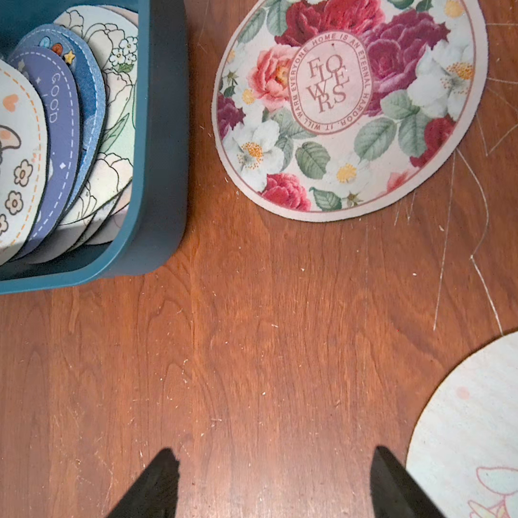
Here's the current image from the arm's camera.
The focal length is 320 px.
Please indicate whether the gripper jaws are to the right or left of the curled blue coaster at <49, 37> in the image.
right
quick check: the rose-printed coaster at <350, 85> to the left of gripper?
no
